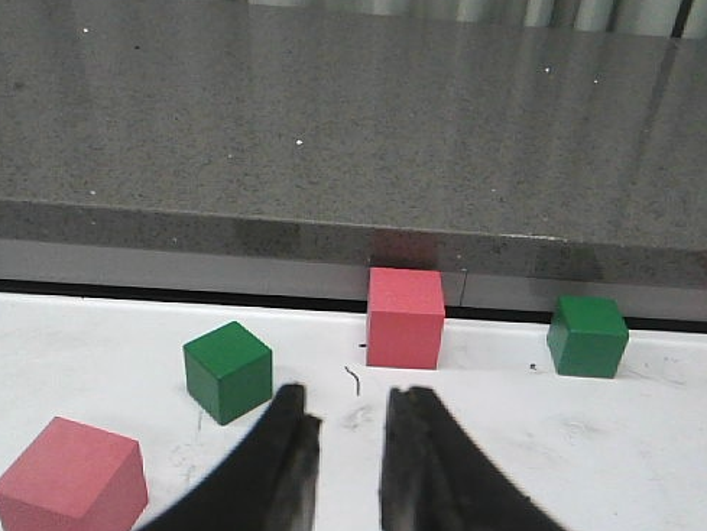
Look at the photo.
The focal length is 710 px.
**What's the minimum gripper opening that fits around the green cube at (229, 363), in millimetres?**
72

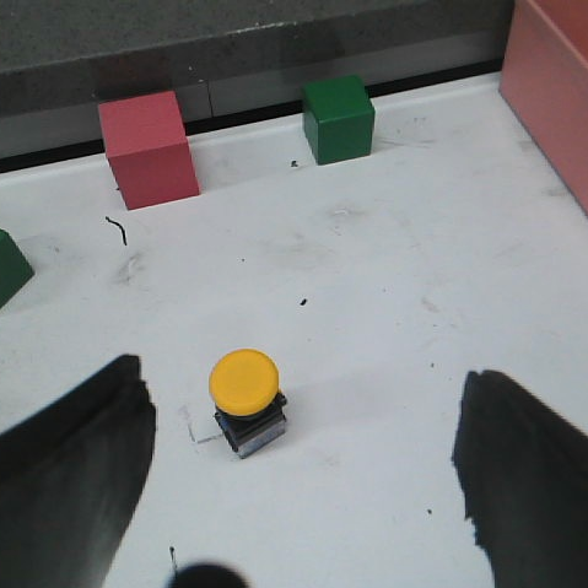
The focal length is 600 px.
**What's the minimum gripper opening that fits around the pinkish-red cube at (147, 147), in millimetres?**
58

